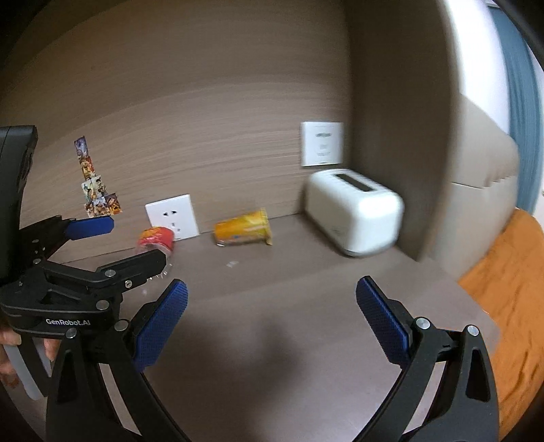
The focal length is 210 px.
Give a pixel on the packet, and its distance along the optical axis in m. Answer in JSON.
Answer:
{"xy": [243, 228], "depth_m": 0.331}

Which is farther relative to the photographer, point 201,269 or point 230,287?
point 201,269

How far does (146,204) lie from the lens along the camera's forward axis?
320 mm

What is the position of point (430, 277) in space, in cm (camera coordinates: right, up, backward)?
(24.5, -8.3, -24.3)

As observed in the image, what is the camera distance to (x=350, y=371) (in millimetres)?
158

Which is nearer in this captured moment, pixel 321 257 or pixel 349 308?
pixel 349 308

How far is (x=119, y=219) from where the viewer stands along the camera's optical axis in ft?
1.044

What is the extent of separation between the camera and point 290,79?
292 millimetres

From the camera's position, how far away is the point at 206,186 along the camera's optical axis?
0.347 meters

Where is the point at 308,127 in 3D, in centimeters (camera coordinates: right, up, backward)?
(6.7, 17.3, -34.2)

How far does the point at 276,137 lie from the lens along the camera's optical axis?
34.1cm

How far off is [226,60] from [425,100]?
0.990 feet

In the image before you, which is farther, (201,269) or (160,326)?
(201,269)

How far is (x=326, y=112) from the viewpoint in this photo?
1.115ft

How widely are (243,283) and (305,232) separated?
0.505ft

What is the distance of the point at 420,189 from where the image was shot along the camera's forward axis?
0.817 ft

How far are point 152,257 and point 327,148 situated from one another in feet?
1.163

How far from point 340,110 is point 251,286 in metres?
0.351

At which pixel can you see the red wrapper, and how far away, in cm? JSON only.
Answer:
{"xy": [156, 238], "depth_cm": 30.5}
